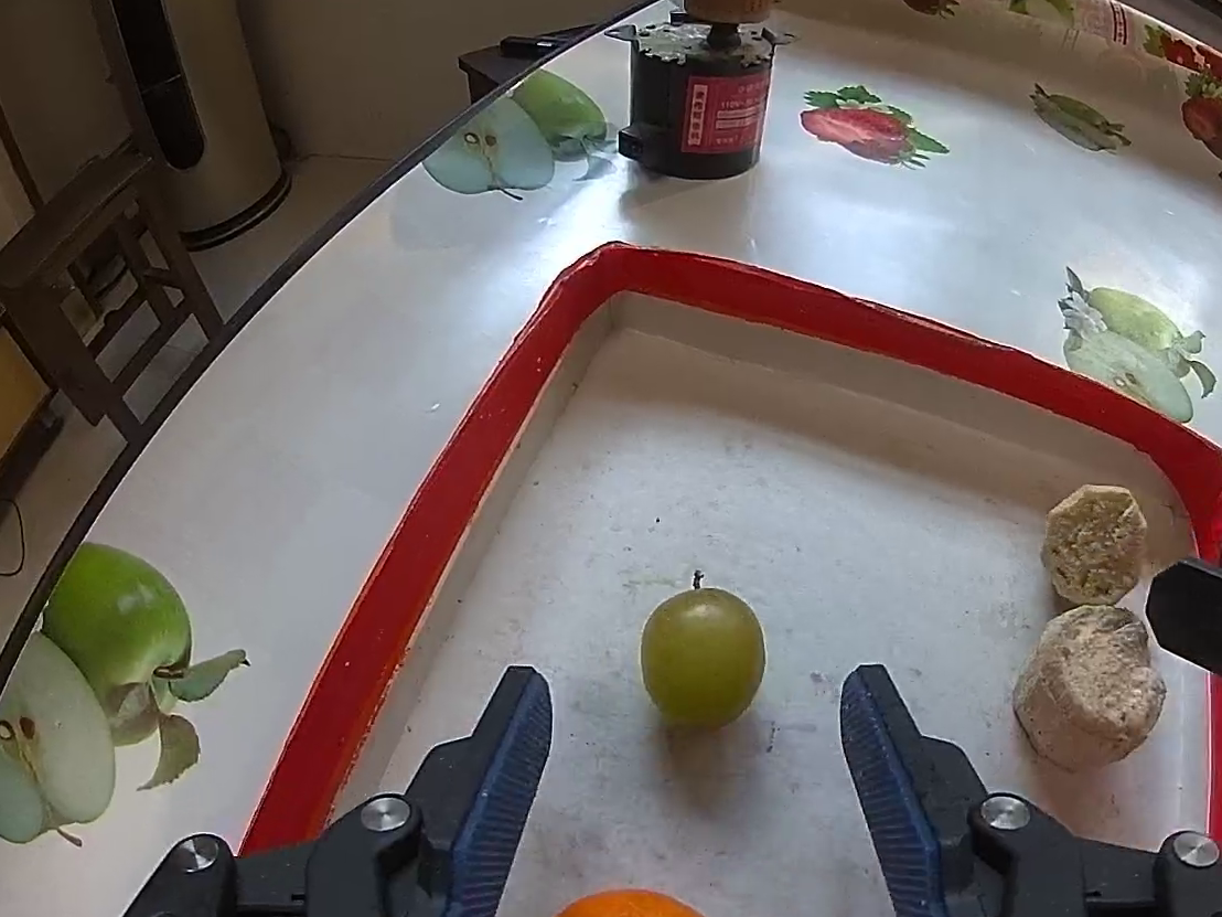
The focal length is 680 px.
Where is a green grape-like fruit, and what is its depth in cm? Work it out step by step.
Location: (700, 640)
Opposite edges: (703, 587), (703, 727)
Apparent size = 727 - 587 = 140 px
Real size: about 2.8 cm
Depth = focal length * real size / apparent size = 680 * 2.8 / 140 = 13.6 cm
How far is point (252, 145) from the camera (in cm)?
131.5
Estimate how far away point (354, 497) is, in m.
0.165
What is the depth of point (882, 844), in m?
0.090
